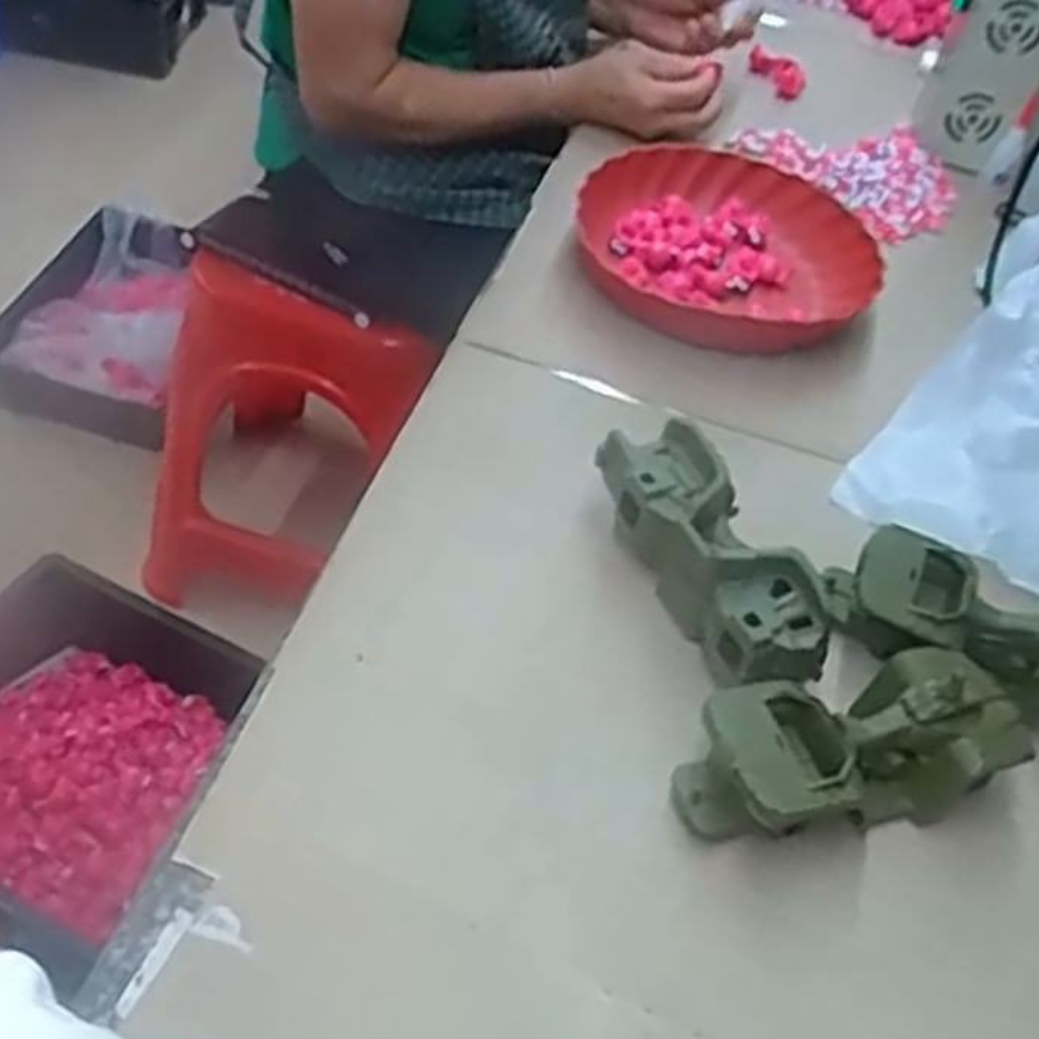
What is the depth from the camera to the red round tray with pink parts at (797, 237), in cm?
95.9
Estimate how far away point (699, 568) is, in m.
0.667
